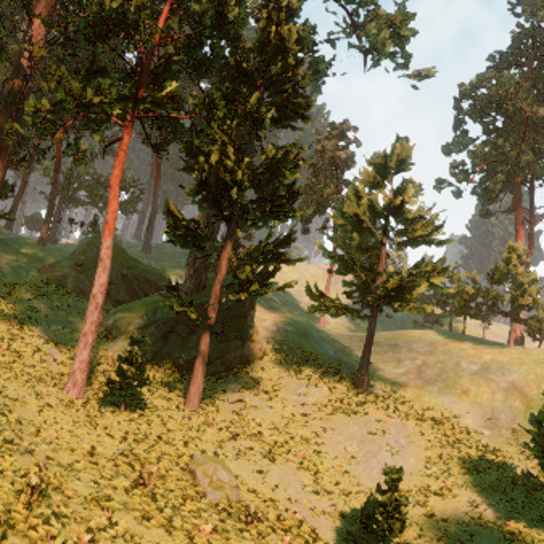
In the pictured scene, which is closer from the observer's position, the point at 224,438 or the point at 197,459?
the point at 197,459

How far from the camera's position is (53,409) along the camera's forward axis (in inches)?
763

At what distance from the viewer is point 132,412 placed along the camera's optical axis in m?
23.4

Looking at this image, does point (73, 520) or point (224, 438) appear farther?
point (224, 438)

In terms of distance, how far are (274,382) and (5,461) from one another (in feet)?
67.6

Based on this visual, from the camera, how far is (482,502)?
24.7m

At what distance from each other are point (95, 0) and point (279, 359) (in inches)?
1052

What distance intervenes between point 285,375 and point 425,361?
14.6 metres

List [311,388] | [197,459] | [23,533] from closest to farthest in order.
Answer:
[23,533] < [197,459] < [311,388]

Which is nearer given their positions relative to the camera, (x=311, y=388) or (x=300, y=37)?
(x=300, y=37)

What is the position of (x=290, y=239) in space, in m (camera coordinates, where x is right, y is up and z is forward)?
(0.75, 1.72, 26.70)

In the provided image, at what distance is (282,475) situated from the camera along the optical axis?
22.5 metres

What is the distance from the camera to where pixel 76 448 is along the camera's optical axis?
17.7 meters

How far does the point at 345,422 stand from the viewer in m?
28.4

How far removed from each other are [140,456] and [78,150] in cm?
1379

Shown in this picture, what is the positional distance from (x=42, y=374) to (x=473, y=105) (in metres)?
54.9

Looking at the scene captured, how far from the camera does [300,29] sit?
1118 inches

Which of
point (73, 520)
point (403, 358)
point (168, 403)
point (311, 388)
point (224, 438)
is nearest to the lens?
point (73, 520)

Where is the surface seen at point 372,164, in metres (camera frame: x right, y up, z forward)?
(6.59, 7.45, 36.84)

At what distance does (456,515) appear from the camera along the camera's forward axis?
23.8 m

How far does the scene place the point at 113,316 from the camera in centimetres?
3344

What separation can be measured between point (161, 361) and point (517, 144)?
47265mm

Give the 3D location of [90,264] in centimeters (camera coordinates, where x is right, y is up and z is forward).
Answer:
(-1393, 53, 3766)
